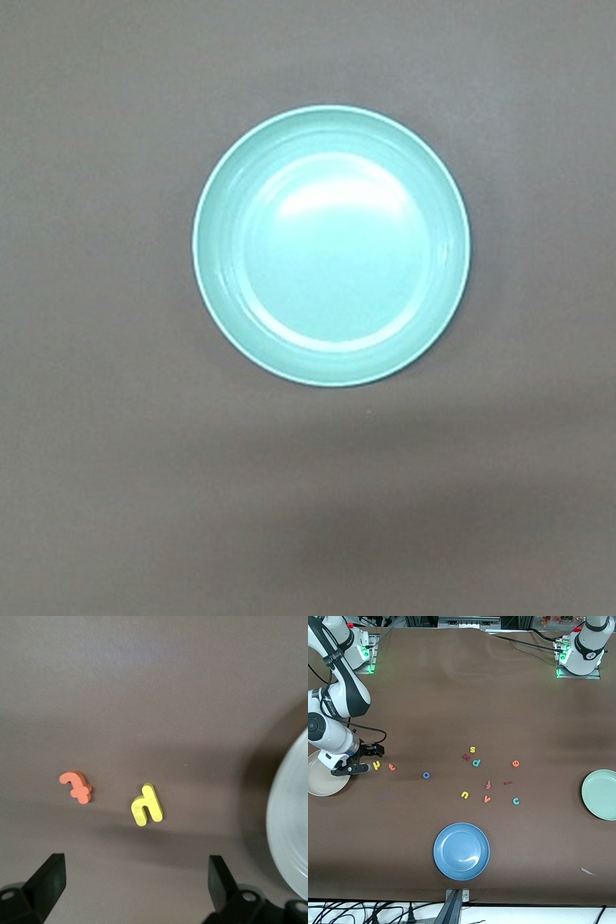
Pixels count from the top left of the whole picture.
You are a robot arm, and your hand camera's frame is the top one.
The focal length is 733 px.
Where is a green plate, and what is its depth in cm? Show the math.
Location: (332, 247)
Endpoints: (331, 106), (331, 387)
Apparent size = 387 - 106 = 281 px
Real size: about 19.6 cm
Depth = focal length * real size / apparent size = 733 * 19.6 / 281 = 51.1 cm
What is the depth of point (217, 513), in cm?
57.1
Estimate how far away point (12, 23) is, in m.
0.518
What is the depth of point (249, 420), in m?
0.560
